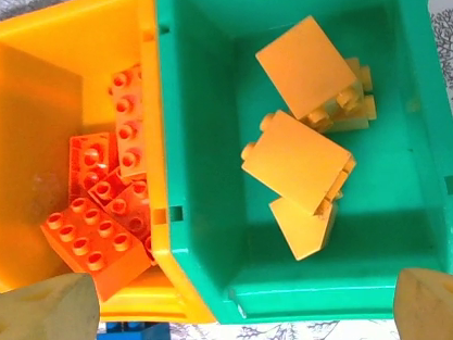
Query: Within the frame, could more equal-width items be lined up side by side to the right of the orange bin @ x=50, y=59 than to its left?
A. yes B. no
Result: A
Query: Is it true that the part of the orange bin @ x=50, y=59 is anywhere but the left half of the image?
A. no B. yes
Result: A
